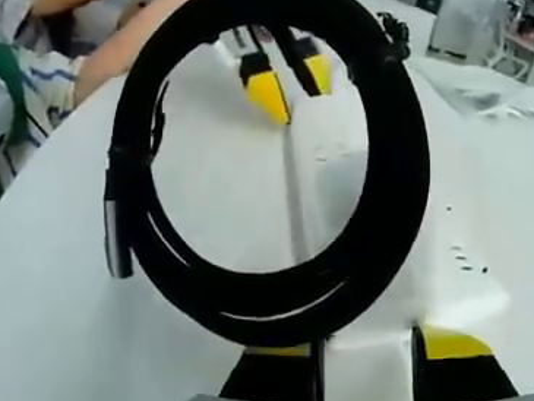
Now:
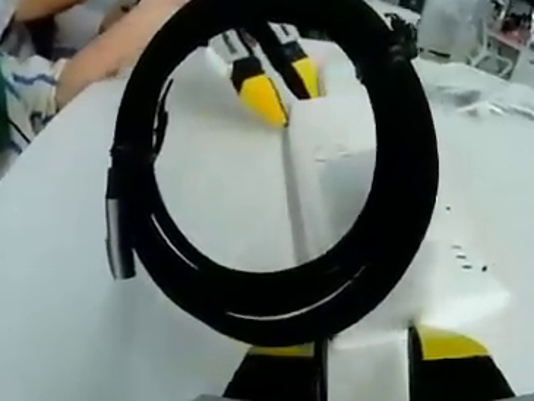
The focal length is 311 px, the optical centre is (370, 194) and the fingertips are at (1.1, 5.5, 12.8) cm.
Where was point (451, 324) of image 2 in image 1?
[456, 324]
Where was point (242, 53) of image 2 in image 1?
[251, 48]
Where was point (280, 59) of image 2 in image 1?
[292, 55]
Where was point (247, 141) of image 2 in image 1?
[252, 138]
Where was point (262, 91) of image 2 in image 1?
[267, 88]
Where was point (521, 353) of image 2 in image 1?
[525, 353]
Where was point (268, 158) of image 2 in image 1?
[270, 157]
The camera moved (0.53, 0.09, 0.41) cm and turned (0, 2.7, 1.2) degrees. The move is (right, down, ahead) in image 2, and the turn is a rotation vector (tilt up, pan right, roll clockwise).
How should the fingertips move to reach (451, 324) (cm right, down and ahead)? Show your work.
Same point in image 1: (456, 324)
Lens distortion: too large to triangulate
Depth by eye: about 14.1 cm
Right of the camera: about 4.0 cm
Down from the camera: about 6.5 cm
From the fingertips = (right, down, depth) - fingertips = (4.0, 6.5, 14.1) - (1.1, 5.5, 12.8) = (2.9, 1.0, 1.3) cm
Between the fingers? maybe
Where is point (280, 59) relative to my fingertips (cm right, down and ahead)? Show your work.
Same point in image 1: (292, 55)
Lens distortion: too large to triangulate
Depth by eye: about 26.0 cm
Right of the camera: about -8.3 cm
Down from the camera: about -12.5 cm
From the fingertips = (right, down, depth) - fingertips = (-8.3, -12.5, 26.0) - (1.1, 5.5, 12.8) = (-9.4, -18.0, 13.2) cm
Between the fingers? no
